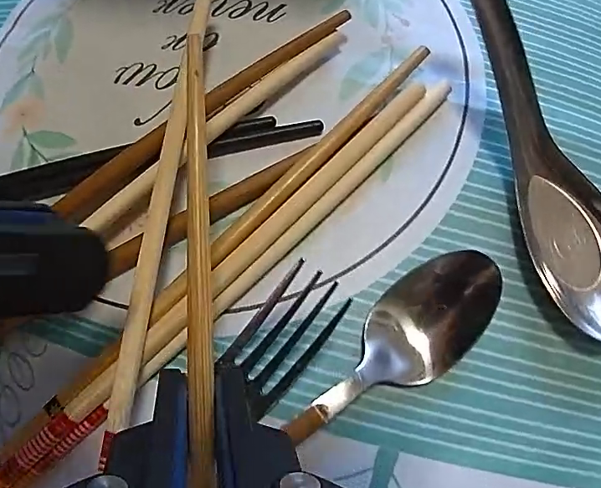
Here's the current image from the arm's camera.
How far away from the viewer does the spot at pixel column 218, row 428 sit, in millimeters? A rough figure will do. 90
What's the range from the camera to the spot at pixel column 346, row 313, in millimeters? A rough figure will do. 101
Camera distance of the spot at pixel column 473, row 373, in millimeters? A rough figure will do. 97
Checking: how far is the spot at pixel column 539, row 487 from my camera right now, in millimeters? A rough figure will do. 90
what depth is the spot at pixel column 148, row 119 at
Measure in millimeters. A rough figure will do. 116
Estimate the camera's range to the spot at pixel column 457, row 444. Measure in millimeters. A rough figure will do. 92
I'd like the distance from the camera to the spot at pixel column 309, row 38. Measure in millimeters. A rough figure will do. 120
